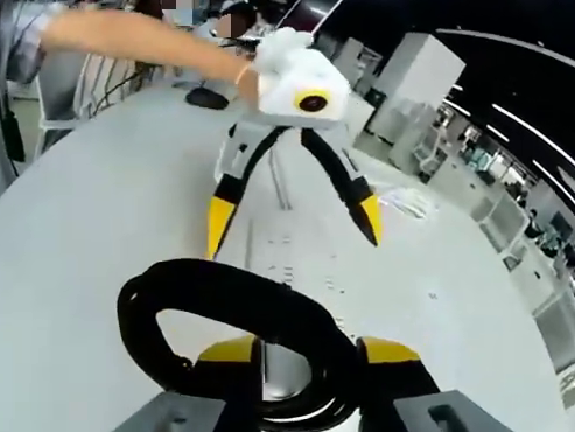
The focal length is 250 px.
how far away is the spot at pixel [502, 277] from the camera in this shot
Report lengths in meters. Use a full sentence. The range from the camera to the spot at pixel [502, 277] is 0.507 meters.
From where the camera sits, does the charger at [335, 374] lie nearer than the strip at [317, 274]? Yes.
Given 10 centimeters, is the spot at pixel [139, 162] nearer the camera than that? No.
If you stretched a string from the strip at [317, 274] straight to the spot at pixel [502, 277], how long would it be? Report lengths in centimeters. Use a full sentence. In the real scene, the strip at [317, 274] and the spot at pixel [502, 277] are separated by 67.3 centimeters, point to point.
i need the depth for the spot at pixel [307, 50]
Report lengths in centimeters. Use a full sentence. Looking through the camera, the spot at pixel [307, 50] is about 17.7 centimeters away.
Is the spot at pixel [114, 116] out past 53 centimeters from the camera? No.
